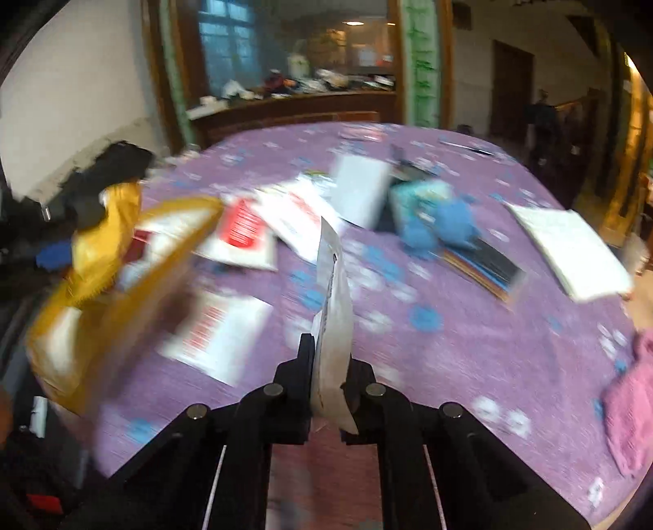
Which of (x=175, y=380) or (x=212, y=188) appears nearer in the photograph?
(x=175, y=380)

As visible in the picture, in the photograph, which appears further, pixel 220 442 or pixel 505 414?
pixel 505 414

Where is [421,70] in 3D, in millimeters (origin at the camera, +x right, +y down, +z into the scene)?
(508, -1066, 907)

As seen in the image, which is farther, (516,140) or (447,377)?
(516,140)

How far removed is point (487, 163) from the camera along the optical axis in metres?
0.426

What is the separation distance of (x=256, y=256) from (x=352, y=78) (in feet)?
4.101

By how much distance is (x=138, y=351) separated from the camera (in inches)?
6.81

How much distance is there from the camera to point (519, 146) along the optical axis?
2607 millimetres

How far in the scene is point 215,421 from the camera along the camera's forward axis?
0.212ft

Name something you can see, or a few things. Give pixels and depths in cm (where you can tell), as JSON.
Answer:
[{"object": "thin white sachet", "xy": [333, 310]}, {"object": "blue soft toy", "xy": [441, 224], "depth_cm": 19.9}, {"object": "pink cloth", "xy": [629, 408]}, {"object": "purple-clothed table", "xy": [469, 338], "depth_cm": 16.2}]

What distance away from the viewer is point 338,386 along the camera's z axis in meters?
0.081

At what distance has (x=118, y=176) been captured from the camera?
92.3cm

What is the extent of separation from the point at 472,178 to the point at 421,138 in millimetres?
259

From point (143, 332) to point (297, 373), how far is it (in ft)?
0.574

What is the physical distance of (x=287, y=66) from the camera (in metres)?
1.022

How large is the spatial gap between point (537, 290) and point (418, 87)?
4.339 ft

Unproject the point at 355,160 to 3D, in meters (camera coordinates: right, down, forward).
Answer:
(0.035, -0.129, 0.260)

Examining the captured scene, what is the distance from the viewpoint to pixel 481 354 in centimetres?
15.1
